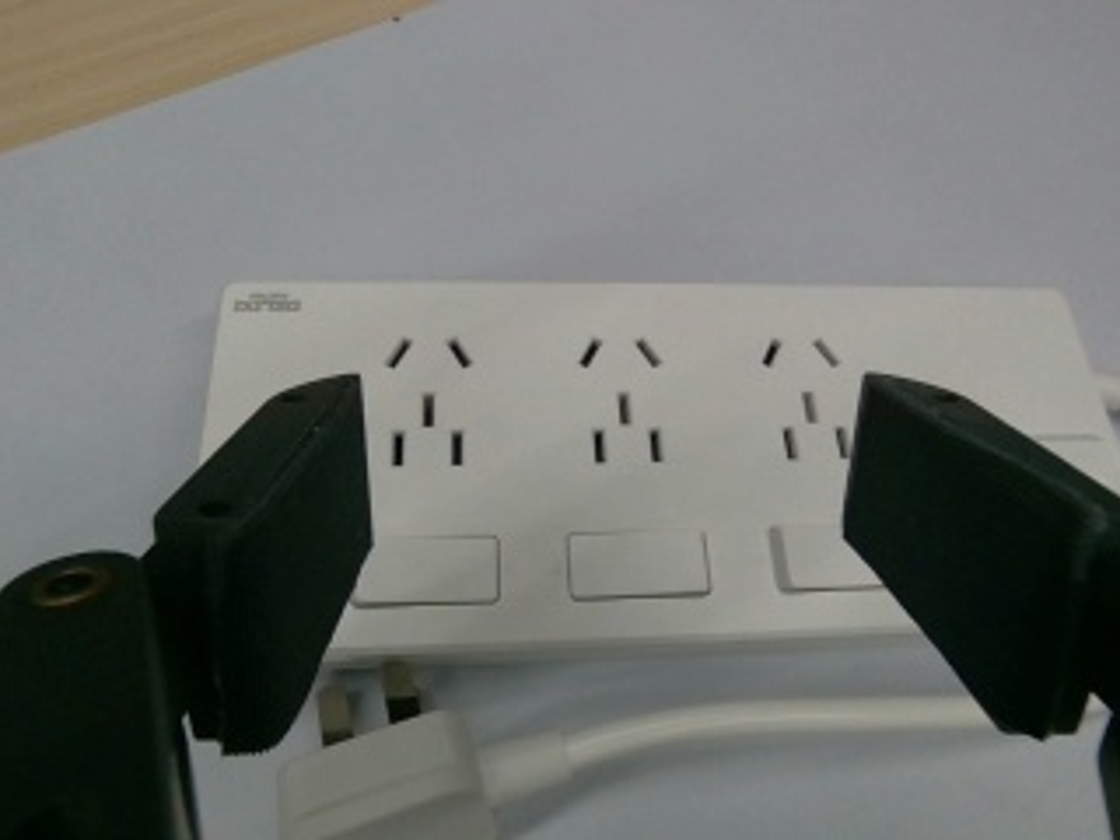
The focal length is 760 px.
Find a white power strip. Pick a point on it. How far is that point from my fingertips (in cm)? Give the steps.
Where the fingertips would meet: pixel (628, 433), depth ≈ 11.2 cm
White power strip: pixel (607, 421), depth ≈ 17.1 cm
Forward = object depth − fingertip depth = 17.1 − 11.2 = 5.9 cm
Right of the fingertips ≈ 0.1 cm
Down from the fingertips ≈ -0.2 cm
Total distance = √(forward² + right² + down²) = √(5.9² + 0.1² + (-0.2)²) = 5.9 cm
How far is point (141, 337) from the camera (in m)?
0.196
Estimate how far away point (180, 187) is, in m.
0.215
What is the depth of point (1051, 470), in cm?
7.5
